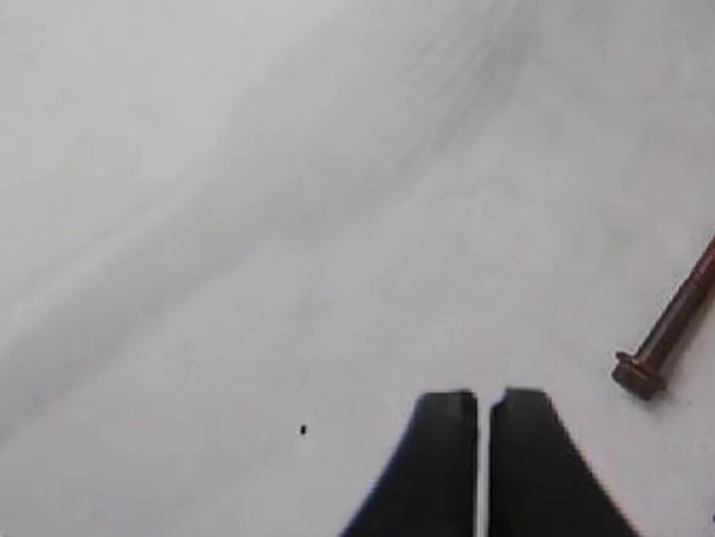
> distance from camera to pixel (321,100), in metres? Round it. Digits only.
0.49
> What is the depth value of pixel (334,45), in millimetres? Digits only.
496
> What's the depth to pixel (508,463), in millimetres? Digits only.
101
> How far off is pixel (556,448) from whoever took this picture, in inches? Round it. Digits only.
4
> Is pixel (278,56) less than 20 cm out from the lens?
Nope.
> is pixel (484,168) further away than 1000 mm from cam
Nope.
